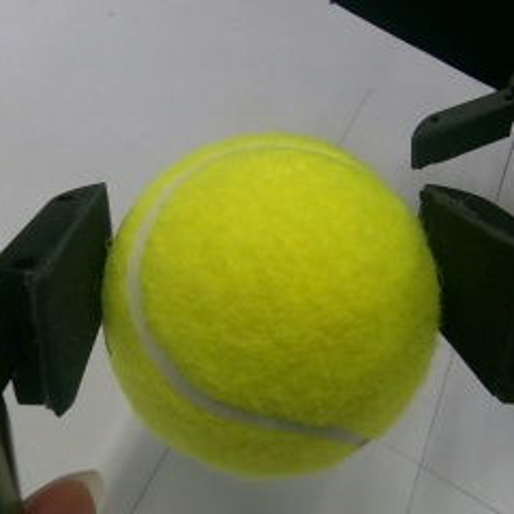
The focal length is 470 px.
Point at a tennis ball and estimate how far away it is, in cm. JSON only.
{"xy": [273, 283], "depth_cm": 6.0}
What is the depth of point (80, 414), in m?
0.169
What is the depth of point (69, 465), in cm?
16.1
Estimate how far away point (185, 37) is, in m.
0.270
